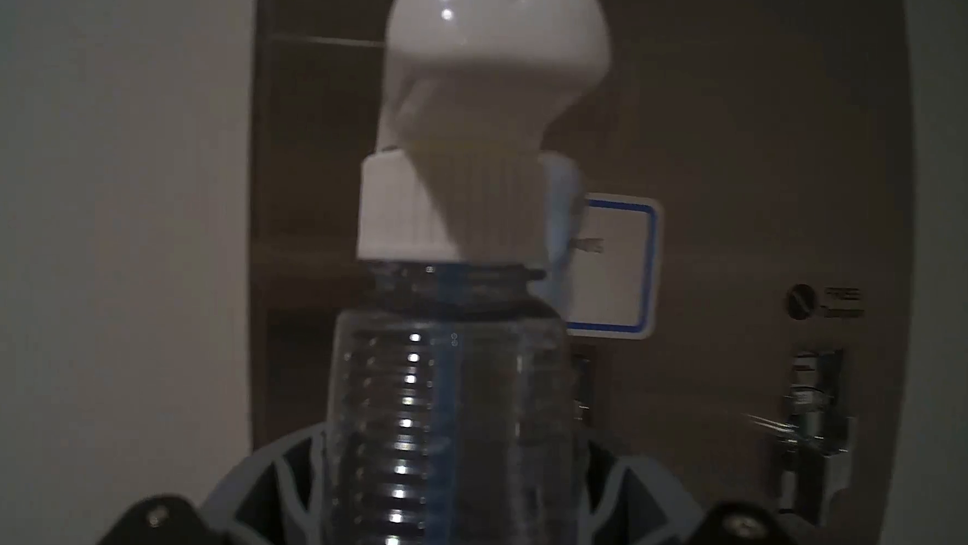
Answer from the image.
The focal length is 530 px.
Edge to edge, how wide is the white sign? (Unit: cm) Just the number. 3.8
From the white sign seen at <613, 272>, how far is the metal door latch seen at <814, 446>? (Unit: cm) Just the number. 13.2
